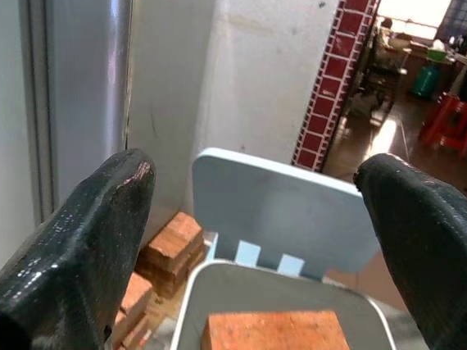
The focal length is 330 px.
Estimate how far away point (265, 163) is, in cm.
55.5
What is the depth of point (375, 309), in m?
0.609
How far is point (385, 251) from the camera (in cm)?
8.9
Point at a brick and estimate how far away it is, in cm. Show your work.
Pixel: (270, 332)
Endpoints: (206, 330), (342, 330)
Apparent size = 342 - 206 = 136 px
Actual size ≈ 20.7 cm
Depth = focal length · actual size / apparent size = 330 · 20.7 / 136 = 50.2 cm
